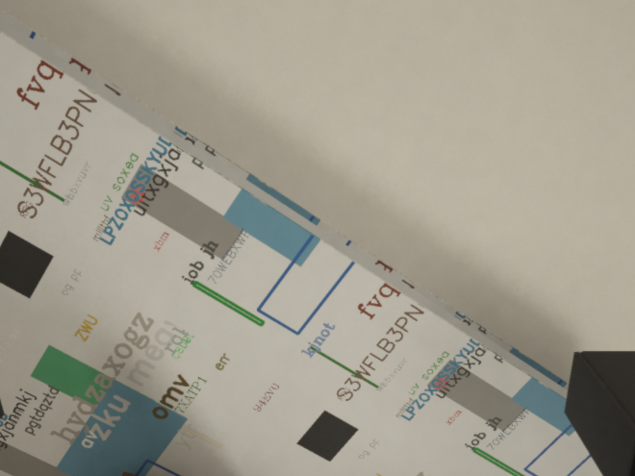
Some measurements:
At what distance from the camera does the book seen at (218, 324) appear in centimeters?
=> Roughly 11.9 cm
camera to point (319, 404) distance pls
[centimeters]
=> Roughly 12.6 cm
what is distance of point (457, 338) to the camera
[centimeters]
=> Roughly 12.0 cm
